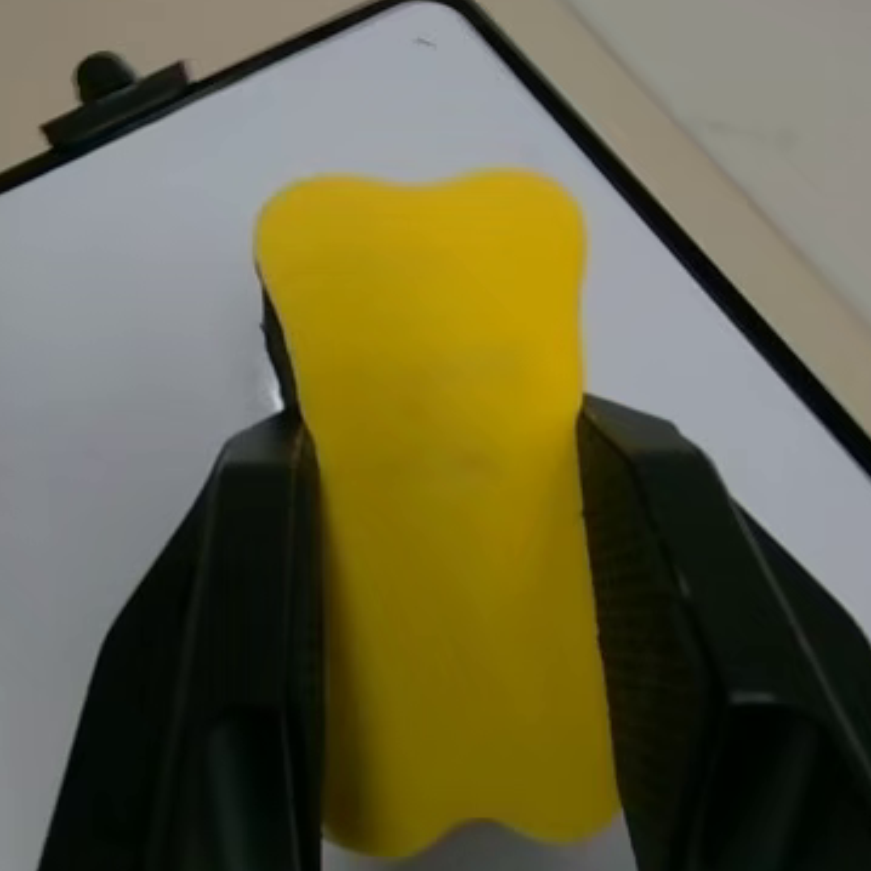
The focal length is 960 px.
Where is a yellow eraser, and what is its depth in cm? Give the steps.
Position in the image: (425, 302)
Edge pixels: (416, 187), (453, 826)
Size in the image = √((453 - 416)² + (826 - 187)²) = 640 px
True size ≈ 6.5 cm
Depth = focal length × true size / size in the image = 960 × 6.5 / 640 = 9.8 cm
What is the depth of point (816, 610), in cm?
6.8
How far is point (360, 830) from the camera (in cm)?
8.7
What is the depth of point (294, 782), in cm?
6.4
